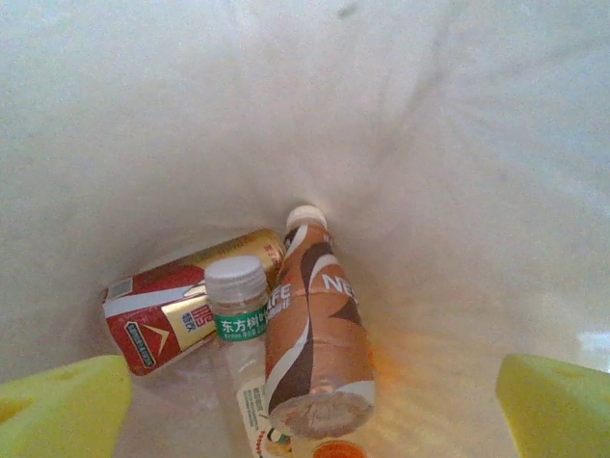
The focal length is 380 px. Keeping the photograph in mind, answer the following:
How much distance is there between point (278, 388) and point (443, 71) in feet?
0.54

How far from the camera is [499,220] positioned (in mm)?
149

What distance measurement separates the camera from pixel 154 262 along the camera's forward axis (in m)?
0.29

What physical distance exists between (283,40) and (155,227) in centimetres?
15.4

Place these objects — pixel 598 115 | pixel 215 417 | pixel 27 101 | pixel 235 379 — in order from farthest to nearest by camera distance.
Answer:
pixel 215 417 > pixel 235 379 > pixel 27 101 > pixel 598 115

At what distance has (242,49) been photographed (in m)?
0.17

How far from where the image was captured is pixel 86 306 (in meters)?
0.26

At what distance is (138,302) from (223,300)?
0.06 metres

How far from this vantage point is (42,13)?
5.09 inches

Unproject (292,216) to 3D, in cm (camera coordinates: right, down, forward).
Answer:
(-0.9, -0.9, 26.3)

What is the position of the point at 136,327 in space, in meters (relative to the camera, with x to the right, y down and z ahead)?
(-0.117, 0.068, 0.260)

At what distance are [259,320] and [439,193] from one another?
0.15 metres

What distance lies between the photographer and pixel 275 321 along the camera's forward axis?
220 mm

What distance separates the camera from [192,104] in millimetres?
193

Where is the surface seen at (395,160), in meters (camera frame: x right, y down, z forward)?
(0.044, -0.033, 0.184)

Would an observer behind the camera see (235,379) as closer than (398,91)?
No

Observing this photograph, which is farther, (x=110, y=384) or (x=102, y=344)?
(x=102, y=344)

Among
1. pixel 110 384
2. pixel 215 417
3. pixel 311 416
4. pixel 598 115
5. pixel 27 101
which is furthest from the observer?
pixel 215 417

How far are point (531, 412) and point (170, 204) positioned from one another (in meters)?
0.22

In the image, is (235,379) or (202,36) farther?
(235,379)

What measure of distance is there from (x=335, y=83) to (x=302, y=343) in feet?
0.43

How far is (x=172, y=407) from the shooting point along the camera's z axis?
0.31 m

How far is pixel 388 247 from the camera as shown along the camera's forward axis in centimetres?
21.6
